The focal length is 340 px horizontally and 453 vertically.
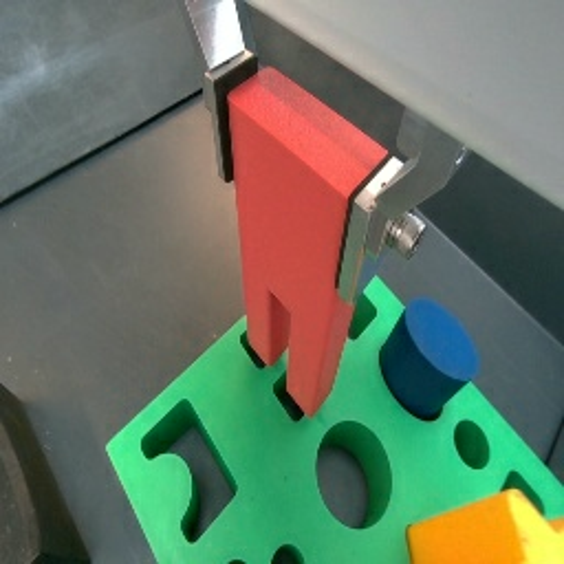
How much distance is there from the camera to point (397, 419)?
251 millimetres

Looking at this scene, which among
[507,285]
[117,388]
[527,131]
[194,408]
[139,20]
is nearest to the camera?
[527,131]

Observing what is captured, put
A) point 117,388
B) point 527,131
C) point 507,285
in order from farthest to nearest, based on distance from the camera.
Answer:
point 507,285
point 117,388
point 527,131

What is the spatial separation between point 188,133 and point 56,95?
0.15m

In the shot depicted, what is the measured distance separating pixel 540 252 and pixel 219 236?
32.4 cm

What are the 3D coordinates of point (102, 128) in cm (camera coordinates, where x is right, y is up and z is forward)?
(-20.5, 13.6, 40.4)

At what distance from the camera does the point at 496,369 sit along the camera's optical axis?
332 millimetres

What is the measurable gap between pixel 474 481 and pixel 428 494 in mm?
36

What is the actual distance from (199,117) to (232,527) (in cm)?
37.1

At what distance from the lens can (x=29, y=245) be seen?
0.34 m

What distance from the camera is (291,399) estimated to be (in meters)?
0.30

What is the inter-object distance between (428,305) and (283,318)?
0.336 ft

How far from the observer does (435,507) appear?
22.8 centimetres

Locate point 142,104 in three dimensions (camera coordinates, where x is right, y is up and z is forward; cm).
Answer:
(-16.7, 16.6, 42.7)

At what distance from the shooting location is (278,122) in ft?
0.41

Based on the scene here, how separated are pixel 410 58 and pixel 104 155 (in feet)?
1.36

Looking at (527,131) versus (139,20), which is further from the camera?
(139,20)

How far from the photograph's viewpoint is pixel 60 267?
338 millimetres

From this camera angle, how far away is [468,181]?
1.196 ft

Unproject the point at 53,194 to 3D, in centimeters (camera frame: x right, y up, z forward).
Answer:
(-24.4, 7.2, 37.5)

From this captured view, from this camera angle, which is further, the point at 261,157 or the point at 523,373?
the point at 523,373

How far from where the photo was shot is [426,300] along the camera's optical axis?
238 millimetres
